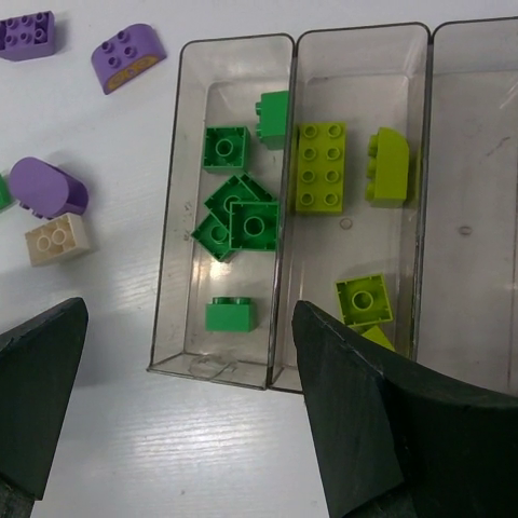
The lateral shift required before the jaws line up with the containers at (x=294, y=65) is 62 millimeters to the right.
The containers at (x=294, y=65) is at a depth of 268 millimeters.
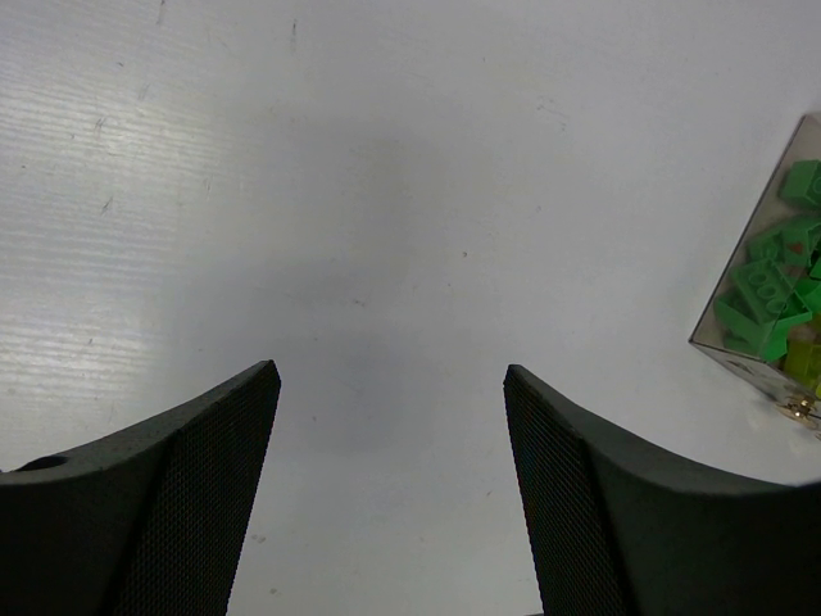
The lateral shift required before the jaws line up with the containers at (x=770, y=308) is 276 millimeters to the right.
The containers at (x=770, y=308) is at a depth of 373 millimeters.
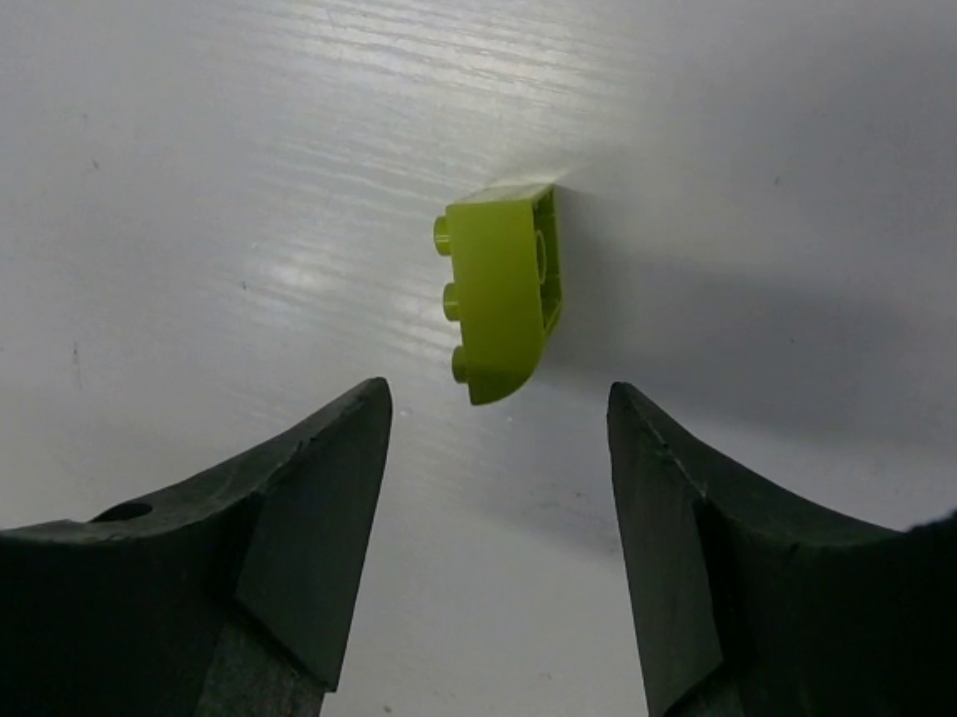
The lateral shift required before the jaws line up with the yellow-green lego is 2 millimeters to the right.
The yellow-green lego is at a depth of 140 millimeters.
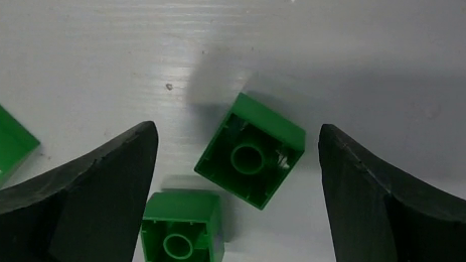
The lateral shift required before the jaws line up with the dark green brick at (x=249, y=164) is 5 millimeters to the right.
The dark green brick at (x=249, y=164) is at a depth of 153 millimeters.
